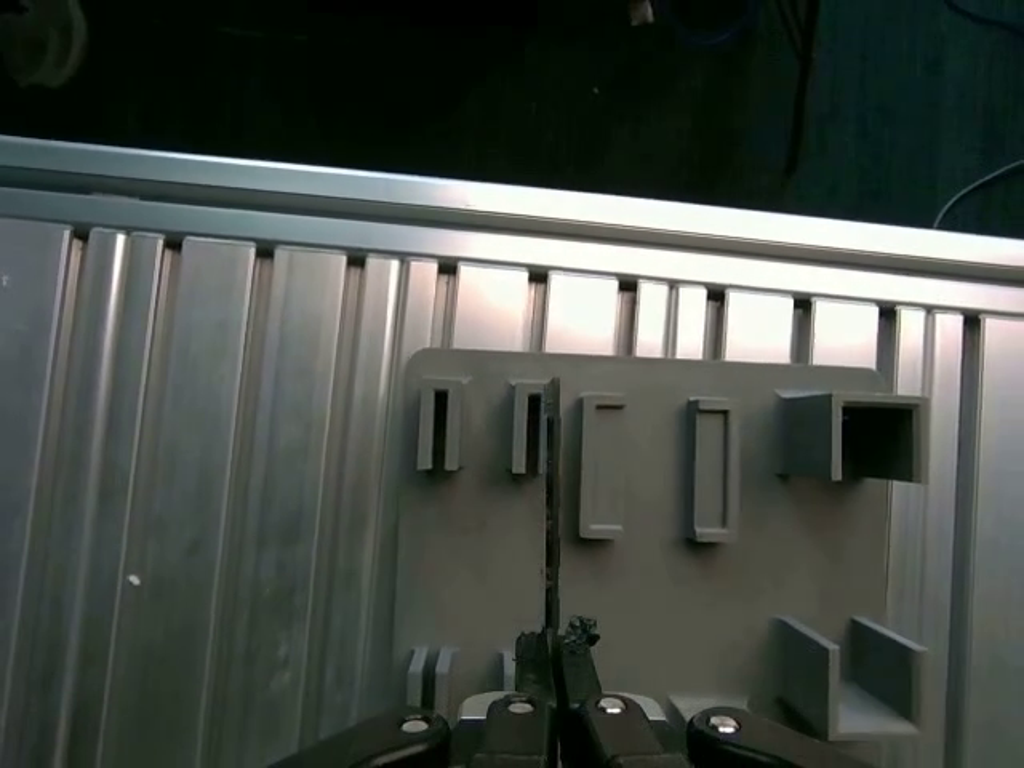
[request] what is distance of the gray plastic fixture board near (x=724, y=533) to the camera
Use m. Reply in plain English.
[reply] Roughly 0.255 metres.
